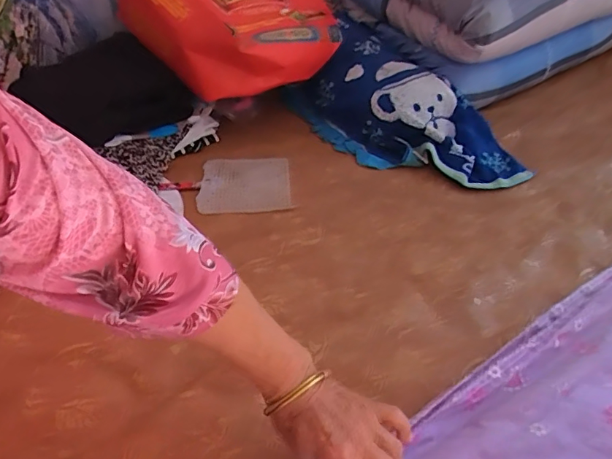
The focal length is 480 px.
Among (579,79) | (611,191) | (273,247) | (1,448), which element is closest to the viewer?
(1,448)

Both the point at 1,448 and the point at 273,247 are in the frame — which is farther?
the point at 273,247

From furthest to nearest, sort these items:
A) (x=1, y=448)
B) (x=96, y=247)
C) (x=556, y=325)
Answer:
(x=556, y=325)
(x=1, y=448)
(x=96, y=247)

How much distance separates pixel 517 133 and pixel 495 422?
0.566 meters

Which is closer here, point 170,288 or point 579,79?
point 170,288

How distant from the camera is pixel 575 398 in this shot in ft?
1.581

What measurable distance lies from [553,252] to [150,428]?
0.556m

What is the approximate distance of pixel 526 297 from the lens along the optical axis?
61.0 centimetres

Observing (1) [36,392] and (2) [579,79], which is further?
(2) [579,79]

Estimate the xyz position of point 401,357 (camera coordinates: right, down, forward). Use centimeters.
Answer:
(10.9, 14.6, 54.6)

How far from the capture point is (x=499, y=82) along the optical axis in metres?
0.904

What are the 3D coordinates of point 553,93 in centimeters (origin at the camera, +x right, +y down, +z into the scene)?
(51.0, -28.2, 98.8)

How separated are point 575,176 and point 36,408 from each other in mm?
810

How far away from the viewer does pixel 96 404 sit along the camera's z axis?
496mm

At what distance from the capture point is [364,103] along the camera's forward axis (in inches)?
32.60

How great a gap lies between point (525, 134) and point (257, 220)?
0.520 metres

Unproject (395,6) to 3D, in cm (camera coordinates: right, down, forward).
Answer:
(17.3, -43.1, 92.5)

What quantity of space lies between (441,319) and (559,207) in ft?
1.040

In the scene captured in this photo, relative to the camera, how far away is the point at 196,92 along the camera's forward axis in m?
0.766

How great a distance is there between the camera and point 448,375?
53.3 centimetres

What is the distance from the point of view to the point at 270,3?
2.708ft

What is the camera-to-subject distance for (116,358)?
536 mm

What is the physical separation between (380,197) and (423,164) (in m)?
0.120
